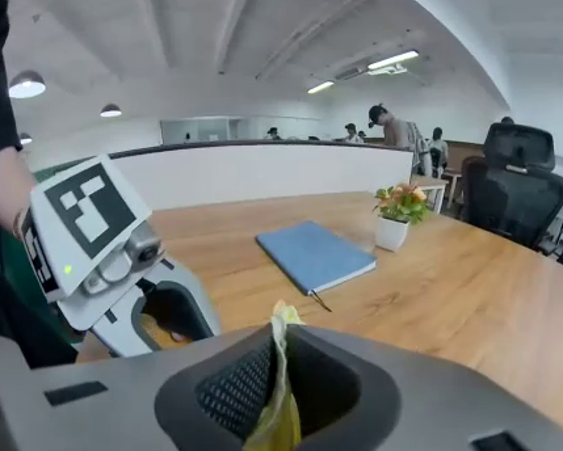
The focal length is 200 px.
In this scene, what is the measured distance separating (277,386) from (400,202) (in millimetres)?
382

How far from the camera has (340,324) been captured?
0.22 metres

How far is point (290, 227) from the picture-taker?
0.48 meters

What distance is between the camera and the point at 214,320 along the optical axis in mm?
182

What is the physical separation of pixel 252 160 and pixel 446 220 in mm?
757

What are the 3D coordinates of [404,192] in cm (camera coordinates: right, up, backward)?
(24.6, 6.8, -35.8)

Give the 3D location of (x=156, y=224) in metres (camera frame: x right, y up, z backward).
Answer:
(-0.378, 0.003, -0.548)

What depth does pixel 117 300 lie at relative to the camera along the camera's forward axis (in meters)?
0.12

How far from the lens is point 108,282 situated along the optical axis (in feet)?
0.36

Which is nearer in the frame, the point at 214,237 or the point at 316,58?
the point at 214,237

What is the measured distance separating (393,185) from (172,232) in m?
1.19

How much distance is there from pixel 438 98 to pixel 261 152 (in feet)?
16.66

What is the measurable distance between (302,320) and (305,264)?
0.378 feet

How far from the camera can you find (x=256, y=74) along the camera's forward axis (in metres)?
4.87

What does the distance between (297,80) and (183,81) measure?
3.26 metres

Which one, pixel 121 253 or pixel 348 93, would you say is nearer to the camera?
pixel 121 253

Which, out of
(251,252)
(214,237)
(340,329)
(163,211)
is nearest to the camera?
(340,329)

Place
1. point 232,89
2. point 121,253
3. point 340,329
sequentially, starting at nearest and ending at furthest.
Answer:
point 121,253, point 340,329, point 232,89

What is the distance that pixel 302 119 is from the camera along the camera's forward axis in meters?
5.44

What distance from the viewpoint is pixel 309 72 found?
4.95 metres

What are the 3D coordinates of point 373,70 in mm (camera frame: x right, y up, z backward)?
(2077, 3546, -3617)

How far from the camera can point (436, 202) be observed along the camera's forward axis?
69.40 inches

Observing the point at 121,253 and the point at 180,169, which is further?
the point at 180,169
